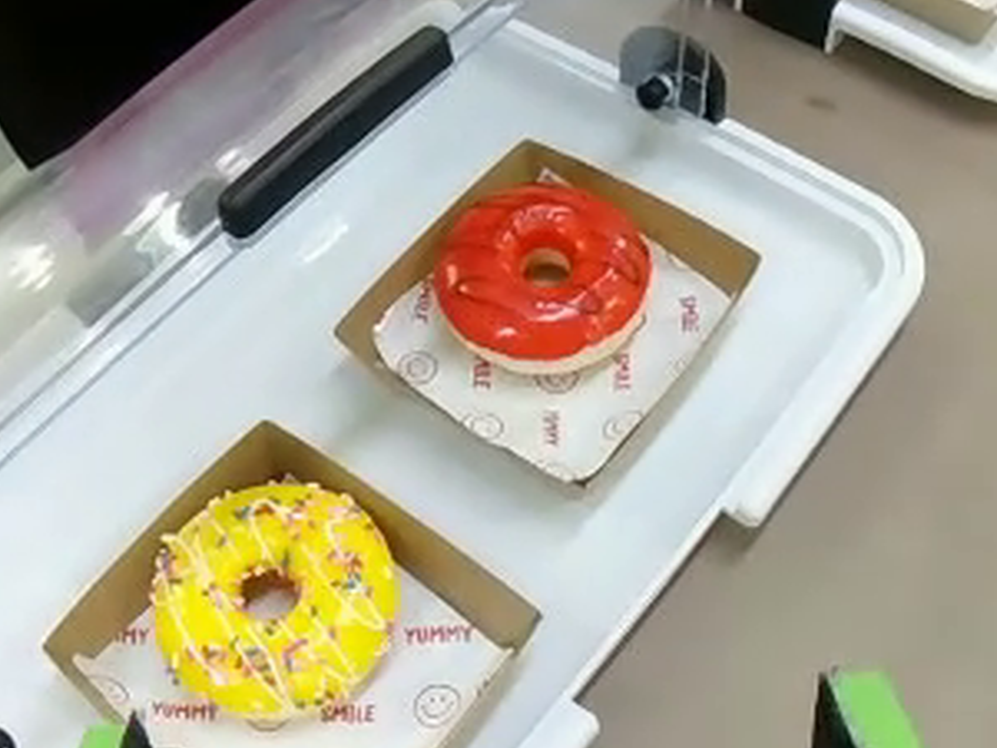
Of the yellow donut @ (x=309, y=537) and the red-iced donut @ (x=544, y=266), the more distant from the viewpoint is the red-iced donut.
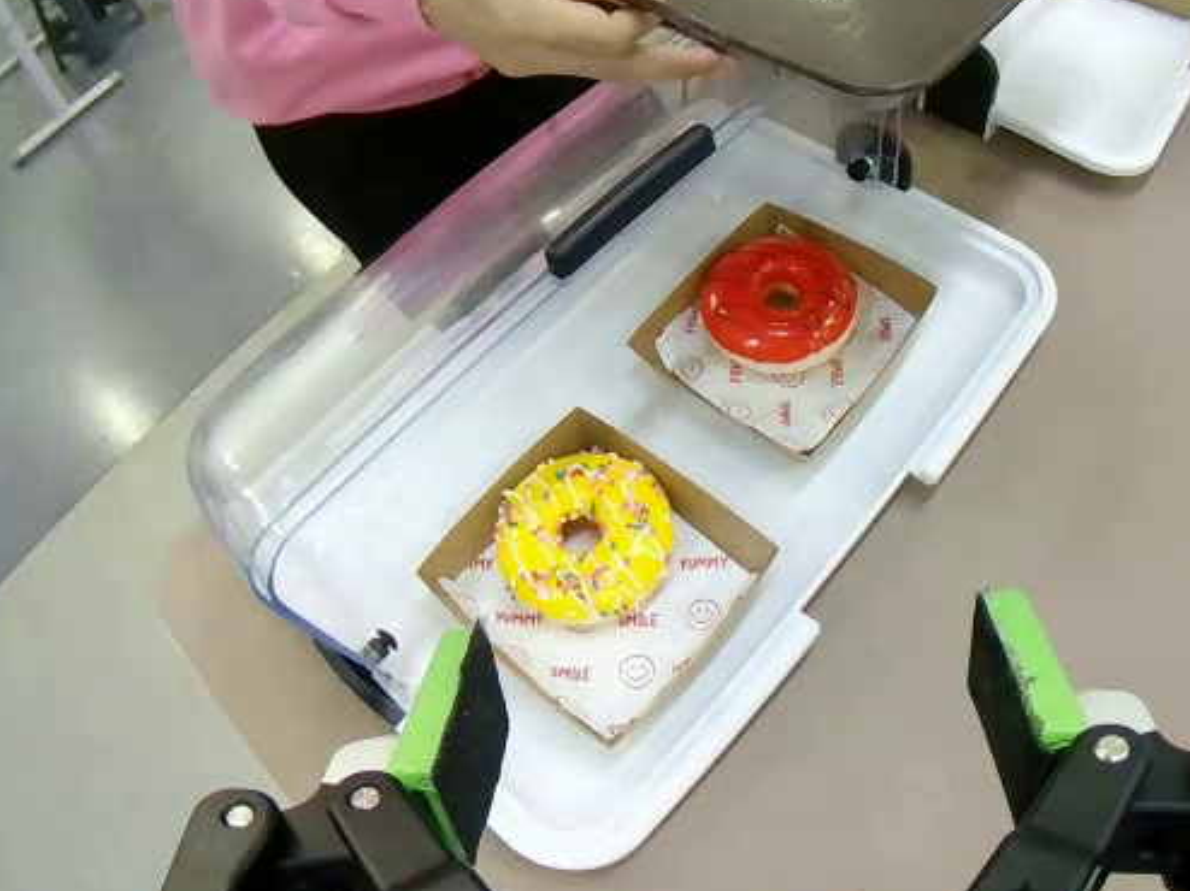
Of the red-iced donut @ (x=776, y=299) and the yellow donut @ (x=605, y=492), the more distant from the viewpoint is the red-iced donut.
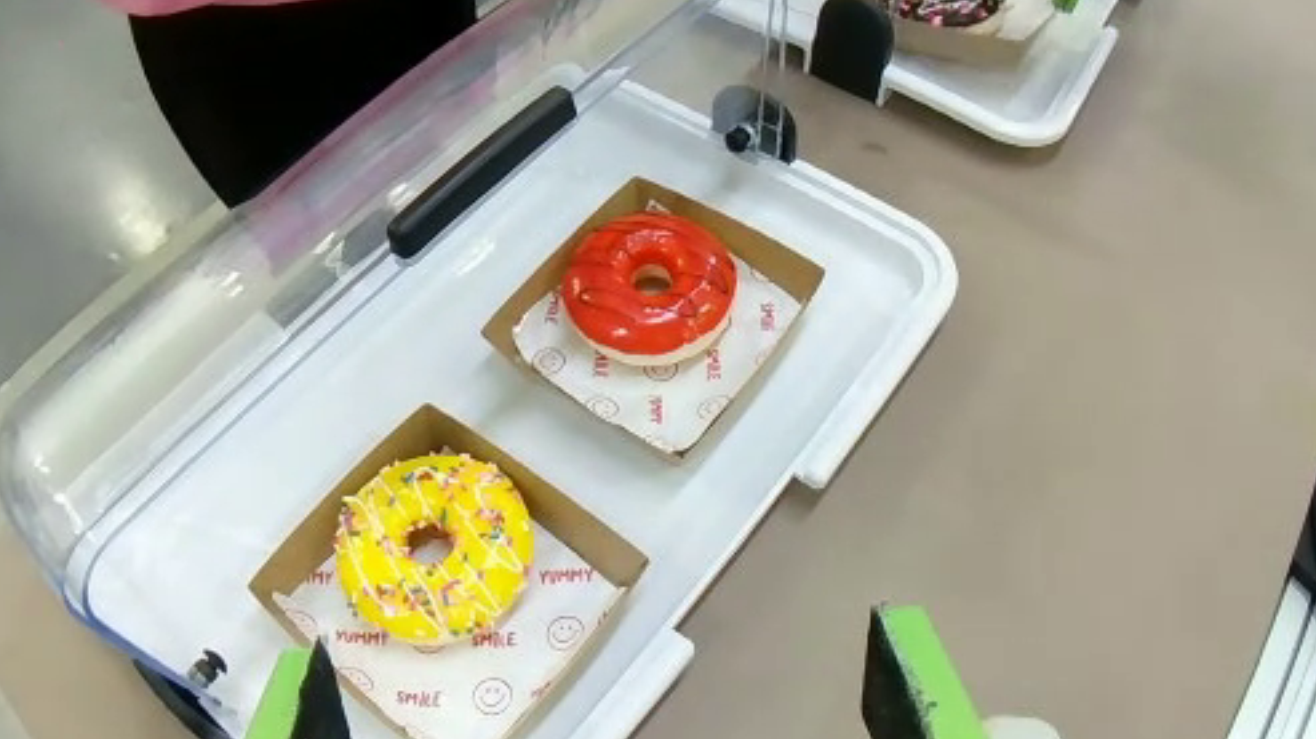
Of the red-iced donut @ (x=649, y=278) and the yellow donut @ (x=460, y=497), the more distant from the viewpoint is the red-iced donut.
